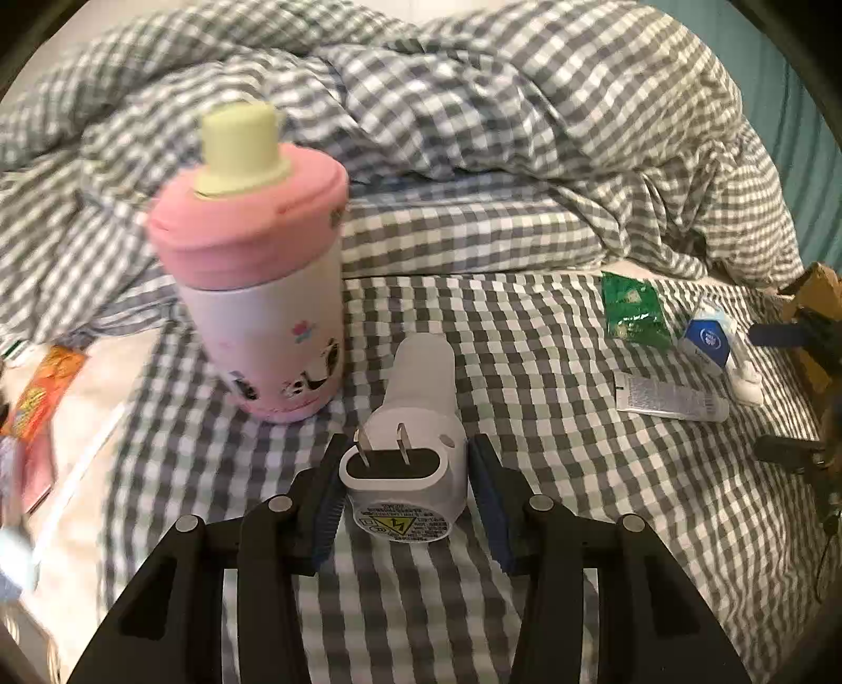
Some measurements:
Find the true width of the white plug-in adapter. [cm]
Best guess: 4.0 cm.
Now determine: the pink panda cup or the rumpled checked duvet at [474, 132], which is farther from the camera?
The rumpled checked duvet is more distant.
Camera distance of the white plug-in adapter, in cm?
It's 11.2 cm away.
